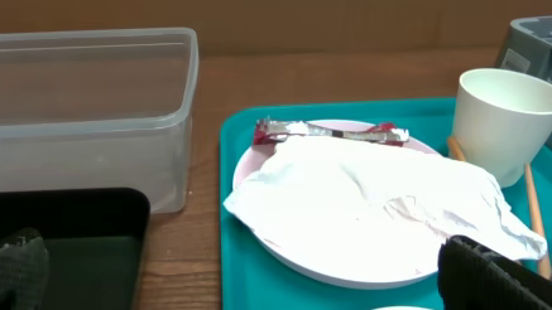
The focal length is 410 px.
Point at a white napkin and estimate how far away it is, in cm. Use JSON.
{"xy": [358, 204], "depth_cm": 29.6}
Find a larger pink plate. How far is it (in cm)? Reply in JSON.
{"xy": [292, 262], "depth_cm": 26.2}
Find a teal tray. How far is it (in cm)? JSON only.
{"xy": [276, 300], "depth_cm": 26.5}
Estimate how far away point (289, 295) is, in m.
0.27
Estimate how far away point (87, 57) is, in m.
0.43
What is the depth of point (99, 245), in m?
0.30
